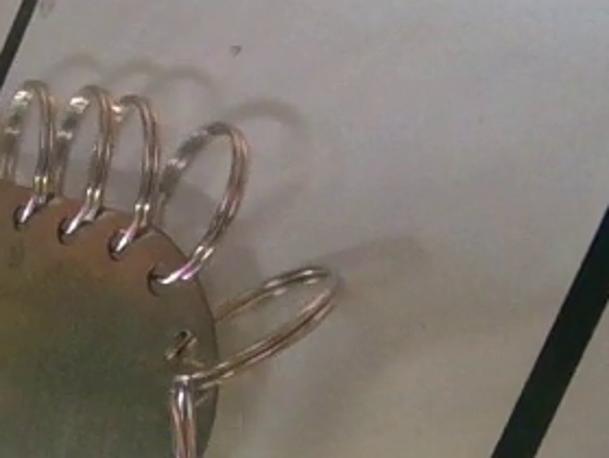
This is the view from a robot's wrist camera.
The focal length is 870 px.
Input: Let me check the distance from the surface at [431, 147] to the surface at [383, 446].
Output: Approximately 3.6 centimeters
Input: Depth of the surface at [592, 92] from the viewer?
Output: Approximately 9.9 centimeters
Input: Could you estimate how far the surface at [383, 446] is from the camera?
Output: Approximately 10.2 centimeters
